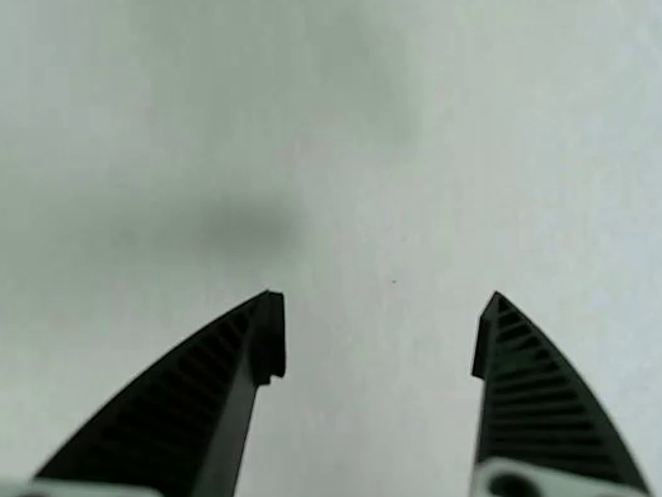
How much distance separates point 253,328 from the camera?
0.387 feet

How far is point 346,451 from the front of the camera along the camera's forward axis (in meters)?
0.18

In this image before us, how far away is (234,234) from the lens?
0.18m

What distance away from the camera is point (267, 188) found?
0.18 metres

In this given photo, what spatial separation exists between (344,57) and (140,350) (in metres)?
0.11

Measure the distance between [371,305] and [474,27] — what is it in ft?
0.29

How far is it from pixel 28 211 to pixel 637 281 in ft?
0.62

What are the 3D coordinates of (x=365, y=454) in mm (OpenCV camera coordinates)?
(11, 65, 185)

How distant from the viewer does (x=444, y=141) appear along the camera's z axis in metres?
0.17

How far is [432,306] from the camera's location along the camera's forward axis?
7.06 inches

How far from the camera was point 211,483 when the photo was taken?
8.8 centimetres

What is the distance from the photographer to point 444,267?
178mm

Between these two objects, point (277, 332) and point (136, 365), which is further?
point (136, 365)

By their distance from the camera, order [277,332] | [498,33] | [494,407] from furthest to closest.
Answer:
[498,33] → [277,332] → [494,407]

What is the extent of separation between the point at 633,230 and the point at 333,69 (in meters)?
0.10

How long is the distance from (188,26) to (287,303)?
9.1 cm

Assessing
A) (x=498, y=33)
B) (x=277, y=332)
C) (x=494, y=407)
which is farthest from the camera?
(x=498, y=33)

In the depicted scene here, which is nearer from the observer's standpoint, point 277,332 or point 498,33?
point 277,332

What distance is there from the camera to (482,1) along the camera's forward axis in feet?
0.56

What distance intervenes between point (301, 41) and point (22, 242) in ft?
0.36

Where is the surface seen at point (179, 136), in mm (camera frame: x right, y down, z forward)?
(-47, -35, 177)

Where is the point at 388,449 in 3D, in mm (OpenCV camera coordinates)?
(18, 63, 184)

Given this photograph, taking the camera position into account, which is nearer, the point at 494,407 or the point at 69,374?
the point at 494,407
